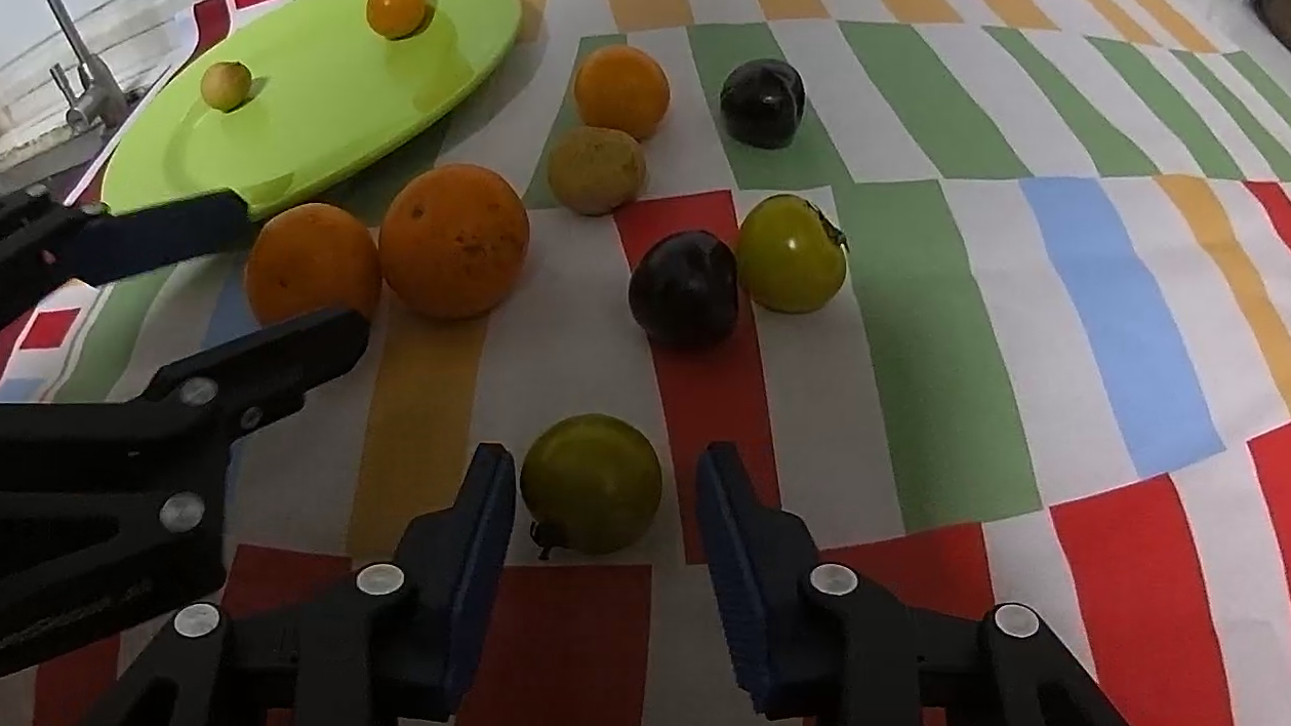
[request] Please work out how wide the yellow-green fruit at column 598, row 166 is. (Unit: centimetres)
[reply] 2.8 cm
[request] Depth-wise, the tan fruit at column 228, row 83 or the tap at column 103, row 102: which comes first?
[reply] The tan fruit
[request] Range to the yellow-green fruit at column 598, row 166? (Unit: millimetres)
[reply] 177 mm
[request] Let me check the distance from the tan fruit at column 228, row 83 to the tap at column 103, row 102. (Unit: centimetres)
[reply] 18.2 cm
